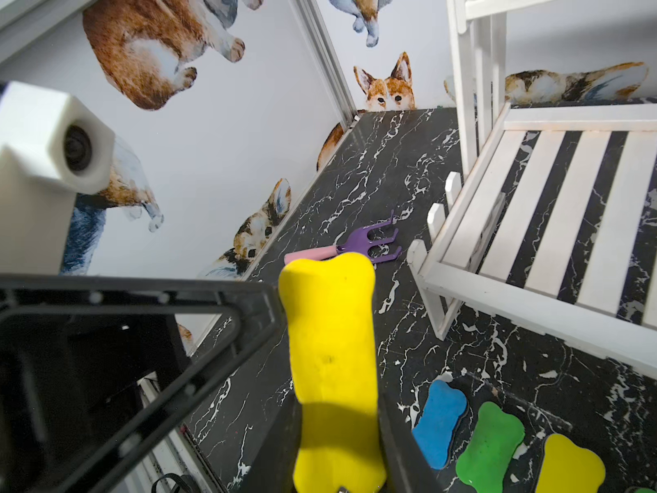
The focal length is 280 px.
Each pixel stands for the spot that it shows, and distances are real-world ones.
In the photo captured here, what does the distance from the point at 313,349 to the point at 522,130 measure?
0.310 metres

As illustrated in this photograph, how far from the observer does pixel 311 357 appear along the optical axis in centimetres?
8.6

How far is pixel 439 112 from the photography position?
58.3 centimetres

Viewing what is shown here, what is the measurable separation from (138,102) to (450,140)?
53.2cm

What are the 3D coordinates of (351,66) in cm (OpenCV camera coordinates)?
(5.7, -40.5, 66.9)

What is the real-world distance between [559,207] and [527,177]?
40 mm

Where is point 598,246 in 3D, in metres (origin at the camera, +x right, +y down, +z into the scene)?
(0.195, 0.000, 0.189)

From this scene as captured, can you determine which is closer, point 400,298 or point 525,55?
point 400,298

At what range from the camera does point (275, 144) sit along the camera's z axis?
2.084ft

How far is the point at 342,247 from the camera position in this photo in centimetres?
47.9

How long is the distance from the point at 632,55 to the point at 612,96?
2.20 inches

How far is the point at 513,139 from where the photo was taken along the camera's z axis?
0.273m

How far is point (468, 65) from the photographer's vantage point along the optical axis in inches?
7.84

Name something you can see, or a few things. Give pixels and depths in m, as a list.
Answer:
- yellow eraser (335, 362): 0.085 m

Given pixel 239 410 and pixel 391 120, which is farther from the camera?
pixel 391 120

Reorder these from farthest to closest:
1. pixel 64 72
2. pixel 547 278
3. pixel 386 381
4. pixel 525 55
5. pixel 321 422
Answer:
pixel 525 55 → pixel 64 72 → pixel 386 381 → pixel 547 278 → pixel 321 422

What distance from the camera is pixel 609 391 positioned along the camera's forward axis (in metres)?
0.239

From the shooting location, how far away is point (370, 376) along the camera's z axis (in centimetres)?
8.5
